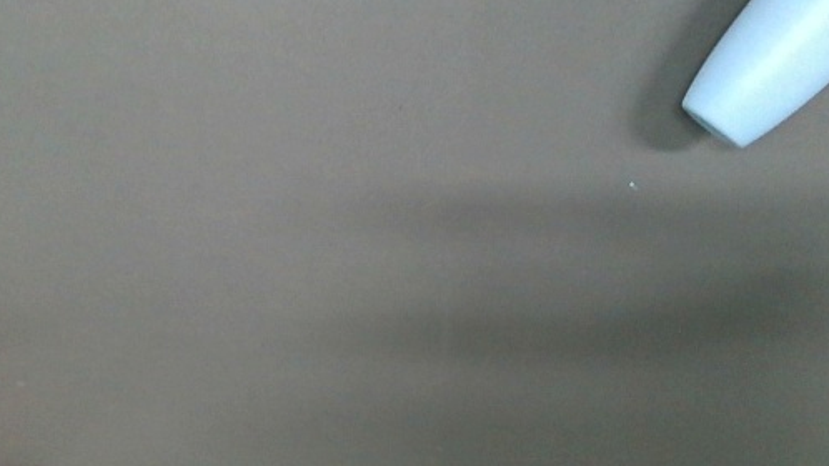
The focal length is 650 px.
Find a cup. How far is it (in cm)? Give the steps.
Position in the image: (814, 15)
Endpoints: (740, 13), (823, 88)
Size in the image = sqrt((823 - 740)^2 + (88 - 13)^2) = 112 px
Physical size ≈ 7.4 cm
Distance from the camera = focal length * physical size / size in the image = 650 * 7.4 / 112 = 42.9 cm
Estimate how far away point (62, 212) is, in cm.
51.5
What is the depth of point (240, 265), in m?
0.532
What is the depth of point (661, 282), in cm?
53.4
